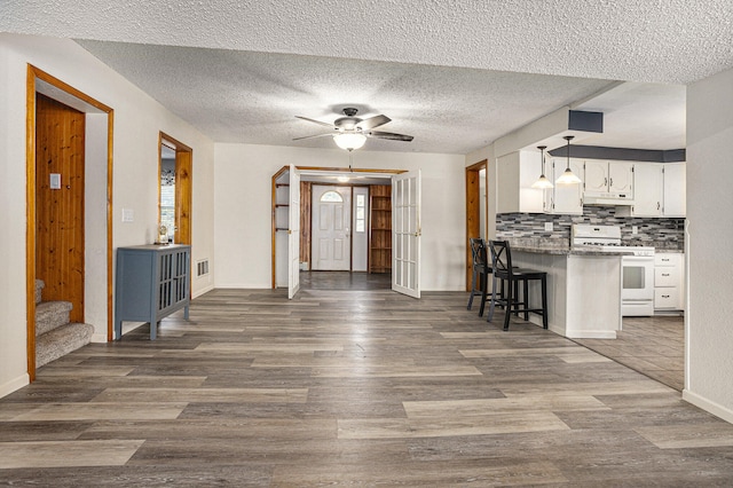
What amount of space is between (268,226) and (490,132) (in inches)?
147

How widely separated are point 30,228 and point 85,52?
1.52m

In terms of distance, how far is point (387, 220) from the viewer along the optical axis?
994cm

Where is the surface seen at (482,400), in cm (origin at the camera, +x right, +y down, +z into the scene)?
(68, 91, 236)

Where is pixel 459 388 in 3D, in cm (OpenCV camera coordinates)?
(59, 91, 254)

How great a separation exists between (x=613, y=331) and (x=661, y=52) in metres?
2.75

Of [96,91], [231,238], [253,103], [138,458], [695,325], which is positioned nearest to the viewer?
[138,458]

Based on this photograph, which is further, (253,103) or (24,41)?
(253,103)

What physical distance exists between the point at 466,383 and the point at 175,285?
2.94 metres

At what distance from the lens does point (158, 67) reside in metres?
3.47

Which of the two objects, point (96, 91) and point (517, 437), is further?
point (96, 91)

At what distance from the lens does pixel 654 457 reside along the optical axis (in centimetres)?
179

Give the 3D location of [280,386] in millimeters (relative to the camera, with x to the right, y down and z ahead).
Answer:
(-545, 898, 2547)

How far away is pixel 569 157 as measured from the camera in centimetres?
567

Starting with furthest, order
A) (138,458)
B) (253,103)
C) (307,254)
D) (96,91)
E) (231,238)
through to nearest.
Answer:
(307,254) → (231,238) → (253,103) → (96,91) → (138,458)

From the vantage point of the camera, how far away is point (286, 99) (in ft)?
14.0

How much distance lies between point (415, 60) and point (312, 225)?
7618 millimetres

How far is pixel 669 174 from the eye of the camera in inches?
227

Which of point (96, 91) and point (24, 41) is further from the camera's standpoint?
point (96, 91)

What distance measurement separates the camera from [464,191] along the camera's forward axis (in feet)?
23.2

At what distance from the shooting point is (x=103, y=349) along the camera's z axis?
10.7 feet

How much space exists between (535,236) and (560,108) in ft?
6.74

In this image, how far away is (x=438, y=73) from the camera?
3.50 m
